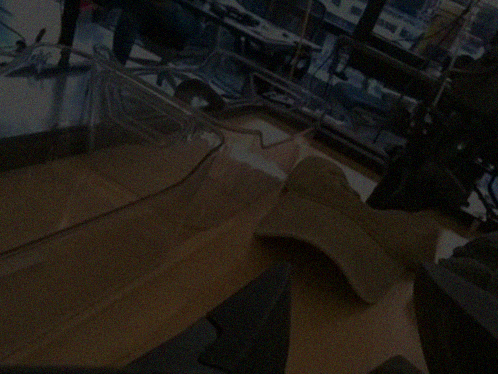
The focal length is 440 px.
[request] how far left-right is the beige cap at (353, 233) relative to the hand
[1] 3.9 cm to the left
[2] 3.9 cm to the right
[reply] 2
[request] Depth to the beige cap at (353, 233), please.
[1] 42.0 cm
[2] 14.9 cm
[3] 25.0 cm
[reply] 1
